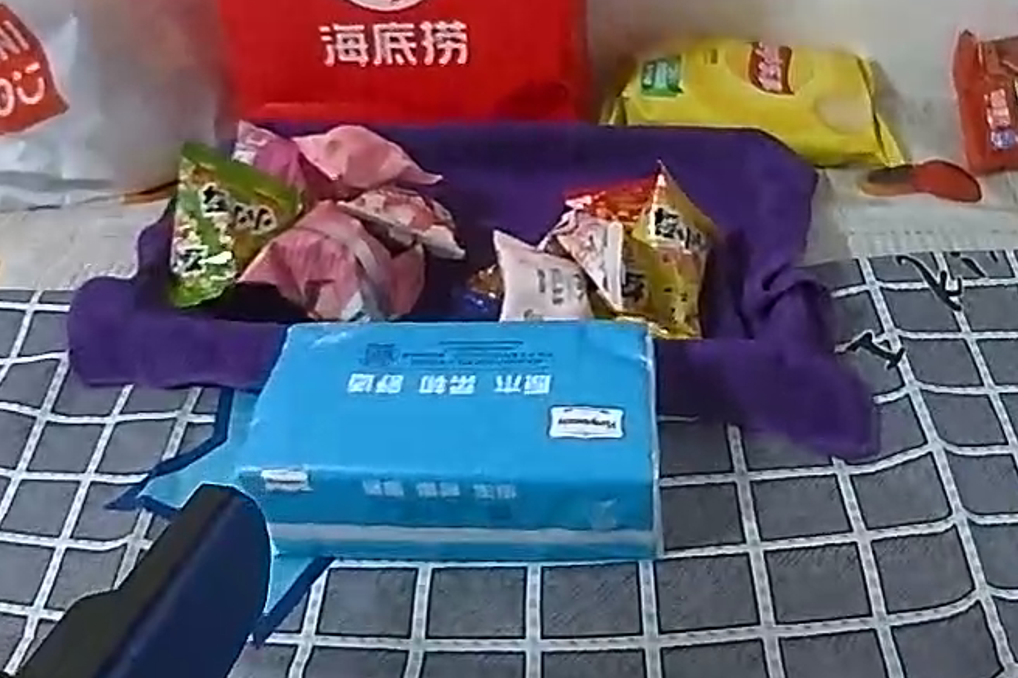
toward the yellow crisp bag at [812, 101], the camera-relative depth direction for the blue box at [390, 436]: farther
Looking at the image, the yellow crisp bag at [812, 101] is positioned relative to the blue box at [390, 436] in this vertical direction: up.
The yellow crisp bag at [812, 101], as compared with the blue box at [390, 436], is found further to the right in the image.
